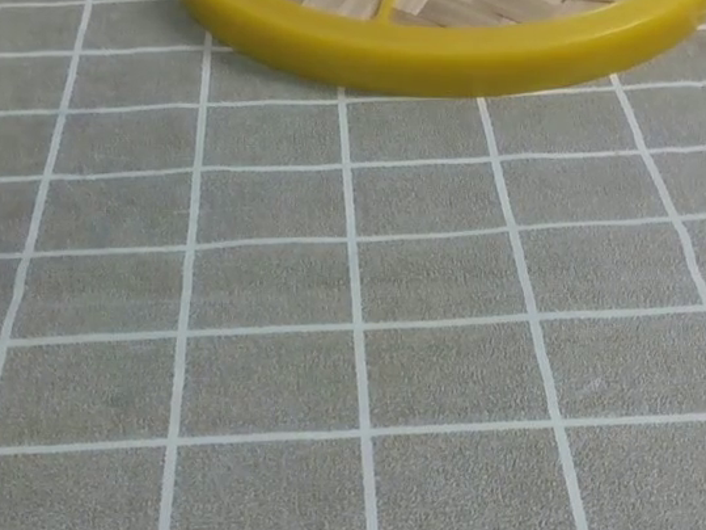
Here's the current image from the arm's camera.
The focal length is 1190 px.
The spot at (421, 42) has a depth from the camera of 0.417 m.
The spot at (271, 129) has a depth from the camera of 0.411 m.
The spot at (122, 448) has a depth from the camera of 0.295 m.
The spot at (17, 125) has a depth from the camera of 0.416 m.
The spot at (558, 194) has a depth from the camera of 0.376 m.
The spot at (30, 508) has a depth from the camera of 0.280 m.
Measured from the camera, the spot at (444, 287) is 0.342 m away.
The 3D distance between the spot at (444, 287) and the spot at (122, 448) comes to 0.104 m.
